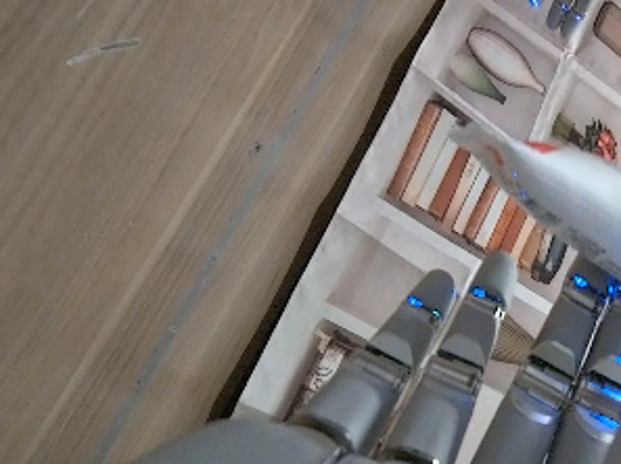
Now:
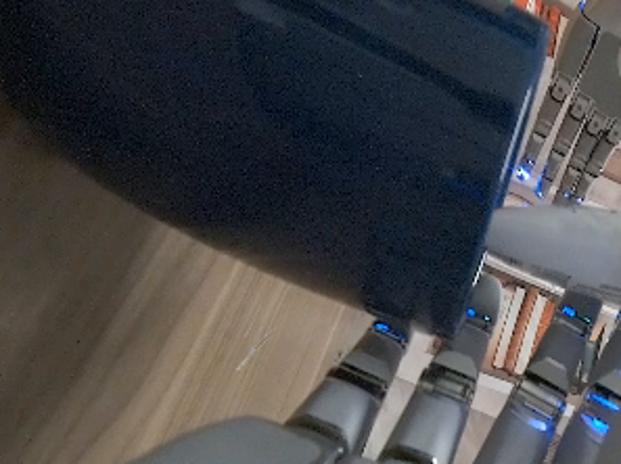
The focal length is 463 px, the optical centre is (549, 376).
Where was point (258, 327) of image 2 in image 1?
[108, 19]
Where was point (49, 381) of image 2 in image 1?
out of view
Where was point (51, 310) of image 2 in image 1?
out of view
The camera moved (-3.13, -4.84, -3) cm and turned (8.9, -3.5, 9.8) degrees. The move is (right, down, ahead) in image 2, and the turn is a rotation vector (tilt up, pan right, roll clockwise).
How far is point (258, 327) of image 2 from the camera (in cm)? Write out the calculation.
Match in image 1: (108, 19)
Lens distortion: small, but non-square pixels can throw off triangulation
Depth by eye ~ 25.0 cm
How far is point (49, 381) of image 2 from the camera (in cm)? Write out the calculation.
Match in image 1: out of view, so can't triangulate
Depth by eye ~ 13.1 cm
